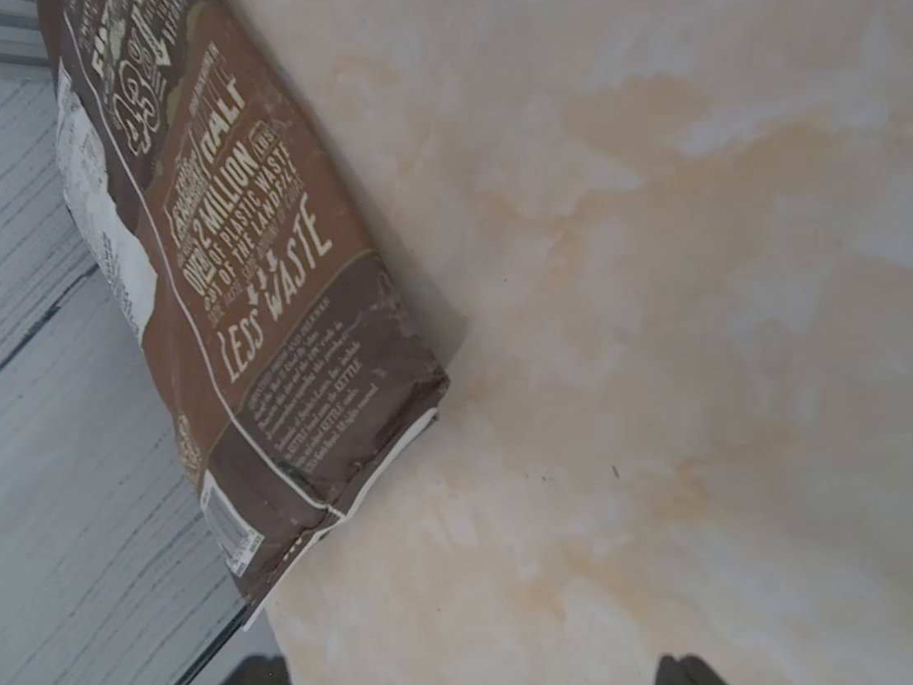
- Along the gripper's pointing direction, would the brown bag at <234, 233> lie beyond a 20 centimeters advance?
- No
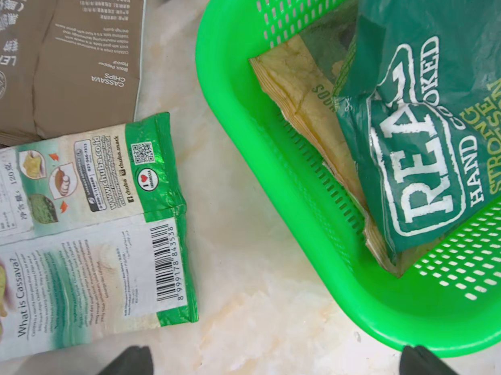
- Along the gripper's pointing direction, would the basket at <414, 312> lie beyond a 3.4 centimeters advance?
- Yes
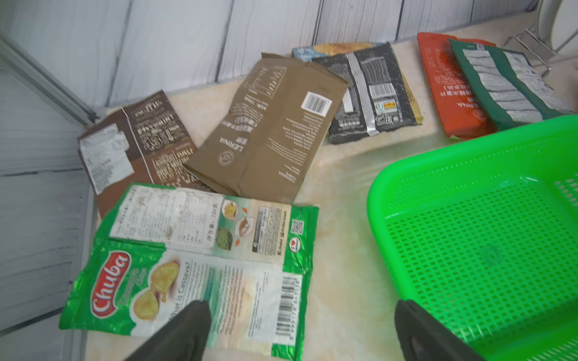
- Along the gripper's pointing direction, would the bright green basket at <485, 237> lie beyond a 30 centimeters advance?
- No
